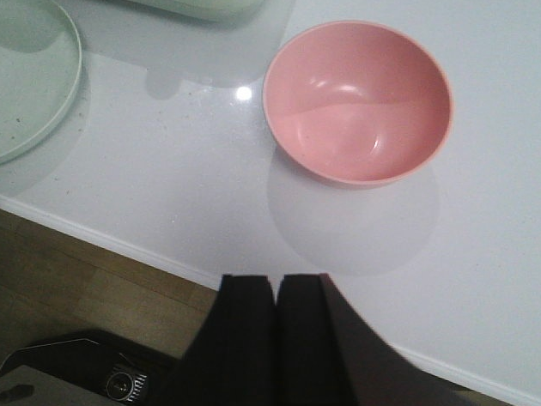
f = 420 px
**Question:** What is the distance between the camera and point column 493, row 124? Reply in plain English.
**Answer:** Roughly 36.2 centimetres from the viewpoint.

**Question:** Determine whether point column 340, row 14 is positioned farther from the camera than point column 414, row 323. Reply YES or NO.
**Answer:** YES

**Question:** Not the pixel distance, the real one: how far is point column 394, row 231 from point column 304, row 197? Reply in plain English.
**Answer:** I get 7.4 centimetres.

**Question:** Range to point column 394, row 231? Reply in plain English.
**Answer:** About 32.8 centimetres from the camera.

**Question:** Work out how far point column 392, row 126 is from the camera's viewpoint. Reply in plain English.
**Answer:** Roughly 33.7 centimetres from the viewpoint.

